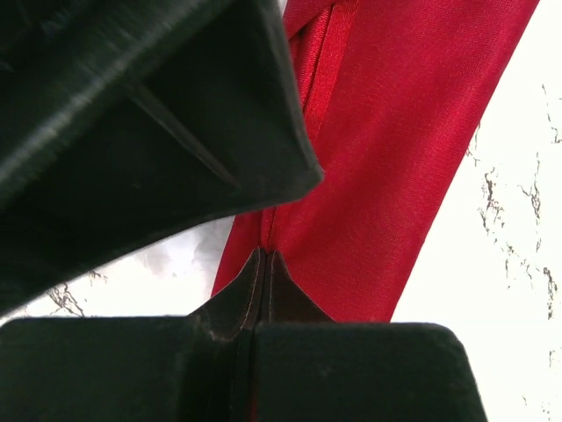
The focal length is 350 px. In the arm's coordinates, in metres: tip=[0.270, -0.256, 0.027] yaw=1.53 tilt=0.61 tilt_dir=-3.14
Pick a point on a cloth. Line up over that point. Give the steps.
Cloth: pixel (399, 75)
Spot straight below the gripper: (270, 249)
Gap right in the picture ≈ 0.053 m
Gap up in the picture ≈ 0.075 m
Picture right, in the arm's axes = (cos(yaw), sin(yaw)) = (cos(1.53), sin(1.53)) = (0.041, 0.999)
Picture up, in the arm's axes = (-sin(yaw), cos(yaw)) = (-0.999, 0.041)
Move = gap right × picture right + gap up × picture up = 0.053 × (0.041, 0.999) + 0.075 × (-0.999, 0.041) = (-0.073, 0.056) m
Goal = tip + move = (0.270, -0.256) + (-0.073, 0.056) = (0.197, -0.200) m
Length of the move = √((-0.073)² + 0.056²) = 0.092 m
Lined up before moving (within 0.02 m)? 0.092 ≥ 0.02, so no
